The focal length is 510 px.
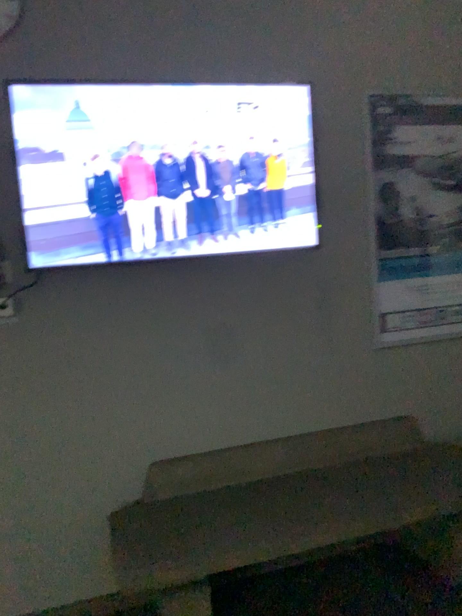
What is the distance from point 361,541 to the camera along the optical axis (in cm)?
248

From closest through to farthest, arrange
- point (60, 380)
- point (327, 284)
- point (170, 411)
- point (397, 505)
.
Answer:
point (397, 505) → point (60, 380) → point (170, 411) → point (327, 284)

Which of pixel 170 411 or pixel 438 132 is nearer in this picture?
pixel 170 411

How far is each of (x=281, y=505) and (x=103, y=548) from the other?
80cm

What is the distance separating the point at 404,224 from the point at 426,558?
154 centimetres

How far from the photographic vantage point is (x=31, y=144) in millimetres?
2004

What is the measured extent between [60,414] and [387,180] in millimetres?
1840

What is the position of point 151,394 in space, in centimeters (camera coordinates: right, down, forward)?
(-34, 41, 224)

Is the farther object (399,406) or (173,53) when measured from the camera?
(399,406)

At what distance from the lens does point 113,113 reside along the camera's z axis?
204 centimetres

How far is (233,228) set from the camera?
2240mm

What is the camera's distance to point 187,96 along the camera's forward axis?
211 cm

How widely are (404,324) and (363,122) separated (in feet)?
3.27

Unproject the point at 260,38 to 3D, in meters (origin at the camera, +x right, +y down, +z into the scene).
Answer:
(0.13, -1.17, 2.28)

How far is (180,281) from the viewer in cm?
224

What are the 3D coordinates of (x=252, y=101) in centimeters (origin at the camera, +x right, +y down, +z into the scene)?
(10, -86, 220)

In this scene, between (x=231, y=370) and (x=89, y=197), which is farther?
(x=231, y=370)

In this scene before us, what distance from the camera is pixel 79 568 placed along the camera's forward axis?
7.21 ft

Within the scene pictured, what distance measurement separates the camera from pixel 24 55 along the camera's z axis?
6.55 ft

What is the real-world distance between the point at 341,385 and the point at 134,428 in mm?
998

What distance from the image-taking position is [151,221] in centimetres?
211

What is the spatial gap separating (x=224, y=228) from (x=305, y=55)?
0.88 meters

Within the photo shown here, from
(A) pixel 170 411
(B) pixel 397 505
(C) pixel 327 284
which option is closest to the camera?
(B) pixel 397 505
